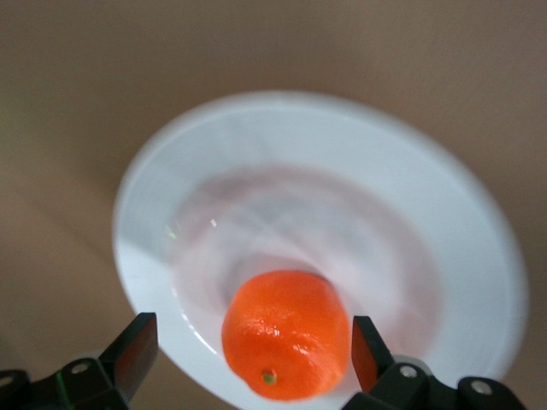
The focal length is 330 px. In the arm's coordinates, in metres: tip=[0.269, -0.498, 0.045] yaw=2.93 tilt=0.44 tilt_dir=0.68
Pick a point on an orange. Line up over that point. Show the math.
Orange: pixel (286, 334)
Where the gripper would land: (256, 332)
Offset right in the image ≈ 0.015 m
Offset up in the image ≈ 0.001 m
Image right, in the arm's axes = (cos(yaw), sin(yaw)) = (cos(2.93), sin(2.93)) = (-0.978, 0.210)
Image up, in the arm's axes = (-sin(yaw), cos(yaw)) = (-0.210, -0.978)
Move = offset right × image right + offset up × image up = 0.015 × (-0.978, 0.210) + 0.001 × (-0.210, -0.978) = (-0.015, 0.002) m
Target = tip + move = (0.269, -0.498) + (-0.015, 0.002) = (0.254, -0.496) m
Length of the move = √((-0.015)² + 0.002²) = 0.015 m
Lined up already (within 0.02 m)? 0.015 < 0.02, so yes
